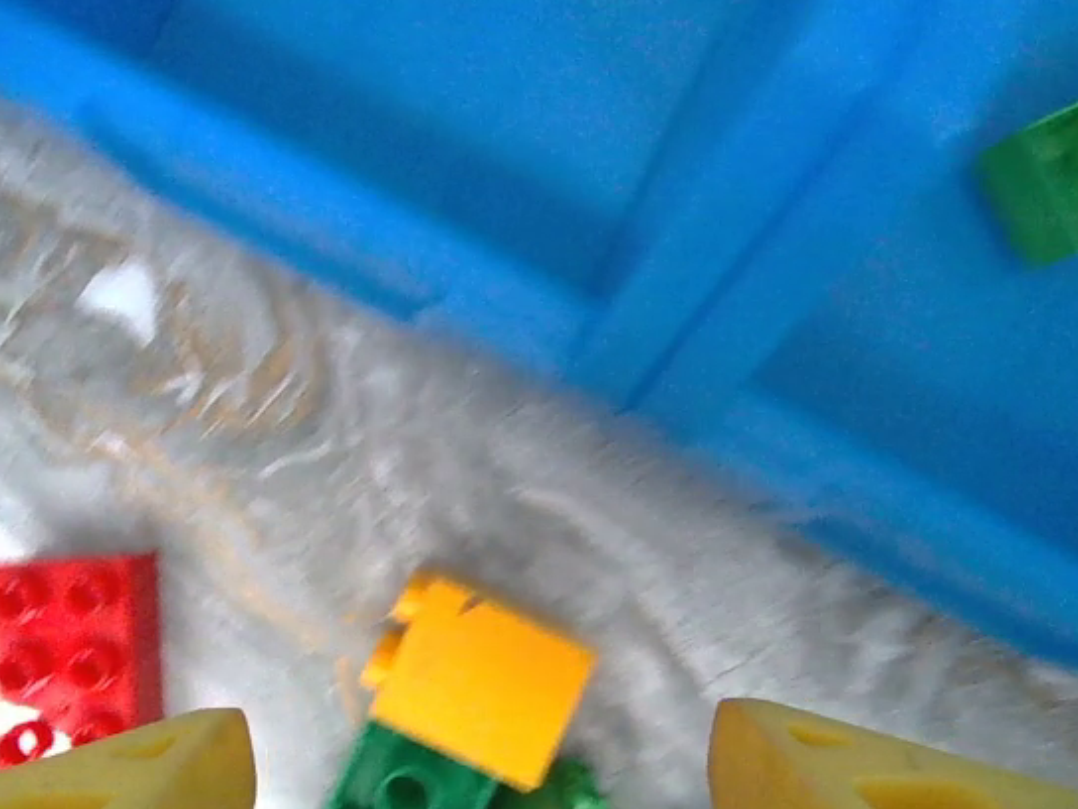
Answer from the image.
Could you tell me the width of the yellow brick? I'd estimate 4 cm.
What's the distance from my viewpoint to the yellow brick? 16 cm or so.
